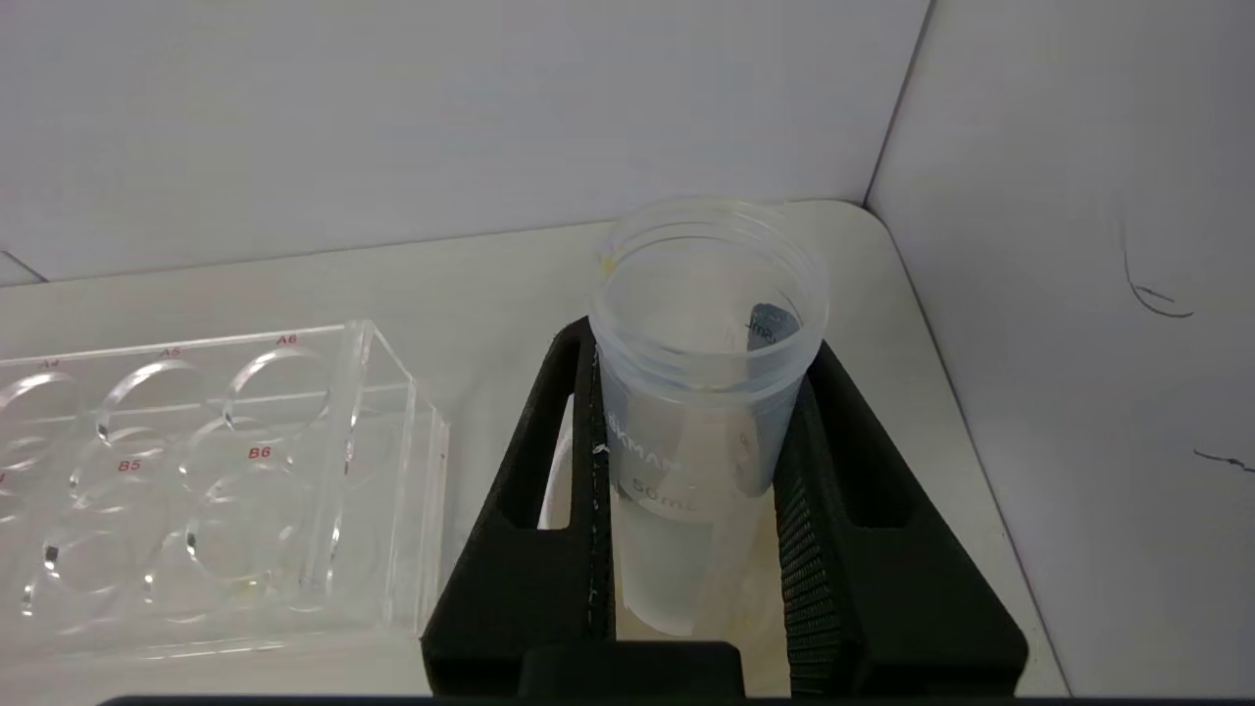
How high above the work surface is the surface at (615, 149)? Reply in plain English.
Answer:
Relative to the work surface, the height of the surface at (615, 149) is 4.0 centimeters.
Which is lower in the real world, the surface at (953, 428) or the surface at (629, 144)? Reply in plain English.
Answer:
The one that's lower is the surface at (953, 428).
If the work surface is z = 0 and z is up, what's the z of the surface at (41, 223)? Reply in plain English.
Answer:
The surface at (41, 223) is 3.5 centimeters above the work surface.
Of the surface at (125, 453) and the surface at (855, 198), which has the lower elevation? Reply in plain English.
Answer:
Of the surface at (125, 453) and the surface at (855, 198), the surface at (855, 198) is lower.
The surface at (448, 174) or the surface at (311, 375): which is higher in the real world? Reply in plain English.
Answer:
Of the surface at (448, 174) and the surface at (311, 375), the surface at (311, 375) is higher.
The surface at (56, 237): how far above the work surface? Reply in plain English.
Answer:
Relative to the work surface, the height of the surface at (56, 237) is 2.6 centimeters.
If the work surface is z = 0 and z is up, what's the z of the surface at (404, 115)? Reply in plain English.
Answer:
The surface at (404, 115) is 6.8 centimeters above the work surface.
